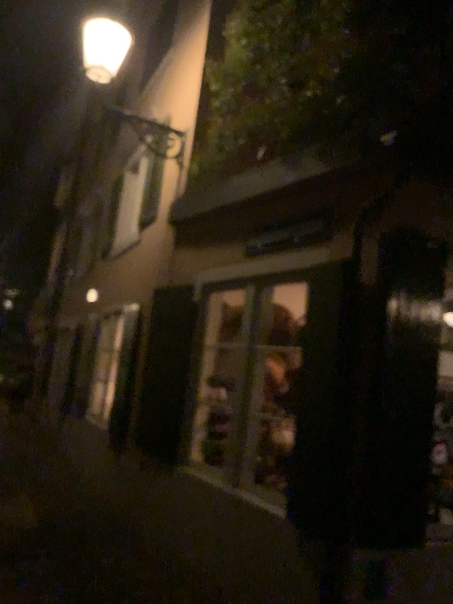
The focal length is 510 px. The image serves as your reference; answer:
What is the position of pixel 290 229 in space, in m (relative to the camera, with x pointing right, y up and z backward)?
(0.45, 0.46, -3.58)

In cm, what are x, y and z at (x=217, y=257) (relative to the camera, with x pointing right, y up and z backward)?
(-7, 32, -431)

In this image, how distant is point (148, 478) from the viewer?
4.52m

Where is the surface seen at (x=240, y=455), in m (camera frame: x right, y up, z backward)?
(0.11, -1.16, -3.73)

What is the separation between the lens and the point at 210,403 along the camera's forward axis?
438cm

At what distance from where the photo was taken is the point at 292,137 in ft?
9.75

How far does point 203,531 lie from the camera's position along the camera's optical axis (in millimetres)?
3715

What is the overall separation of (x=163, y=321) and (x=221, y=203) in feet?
4.10

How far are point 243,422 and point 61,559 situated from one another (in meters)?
1.84

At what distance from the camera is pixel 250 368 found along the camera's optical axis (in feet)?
12.3

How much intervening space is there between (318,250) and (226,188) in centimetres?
114

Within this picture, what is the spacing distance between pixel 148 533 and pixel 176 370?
1390mm

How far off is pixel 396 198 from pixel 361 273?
51cm

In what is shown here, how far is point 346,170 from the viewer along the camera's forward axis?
3184mm

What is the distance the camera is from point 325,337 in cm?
296

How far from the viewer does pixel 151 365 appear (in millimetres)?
4754

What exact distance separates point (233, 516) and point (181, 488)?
733mm

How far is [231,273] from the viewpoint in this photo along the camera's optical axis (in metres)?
4.10
